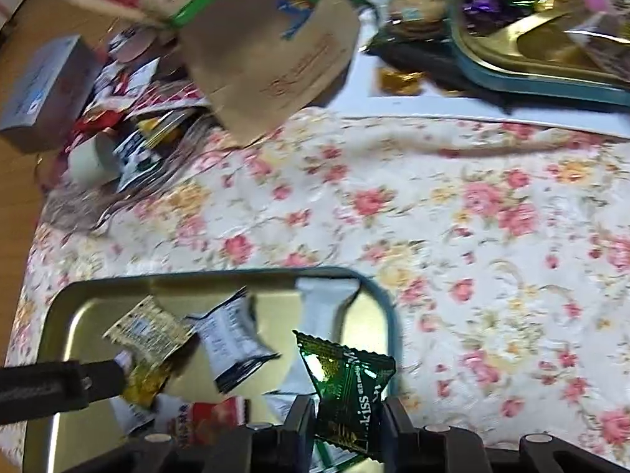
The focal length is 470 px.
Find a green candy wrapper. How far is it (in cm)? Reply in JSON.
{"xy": [350, 379], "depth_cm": 13.6}
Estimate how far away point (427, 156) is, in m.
0.329
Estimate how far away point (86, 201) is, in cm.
38.7
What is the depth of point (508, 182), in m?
0.312
